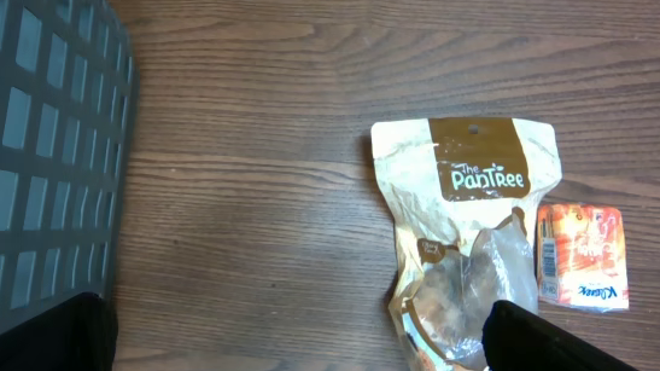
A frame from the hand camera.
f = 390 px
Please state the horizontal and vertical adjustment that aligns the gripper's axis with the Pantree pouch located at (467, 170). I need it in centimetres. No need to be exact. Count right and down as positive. +12, +5
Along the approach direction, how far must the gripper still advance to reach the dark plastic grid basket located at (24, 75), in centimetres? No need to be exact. 11
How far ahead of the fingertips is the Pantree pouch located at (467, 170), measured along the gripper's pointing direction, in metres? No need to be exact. 0.18
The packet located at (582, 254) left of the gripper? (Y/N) N
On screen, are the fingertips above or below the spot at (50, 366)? above
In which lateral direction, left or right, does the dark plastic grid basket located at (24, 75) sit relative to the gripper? left
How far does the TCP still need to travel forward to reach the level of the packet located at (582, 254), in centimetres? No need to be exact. 17
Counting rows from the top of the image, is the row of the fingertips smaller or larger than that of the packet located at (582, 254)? larger
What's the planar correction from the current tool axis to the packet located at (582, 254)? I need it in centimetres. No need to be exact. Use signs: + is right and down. +21, +11
